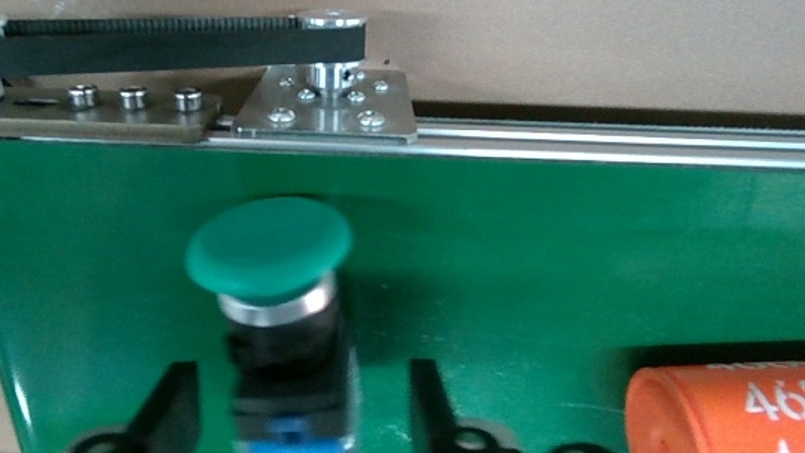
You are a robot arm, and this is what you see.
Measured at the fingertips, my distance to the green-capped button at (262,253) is 4.7 cm.
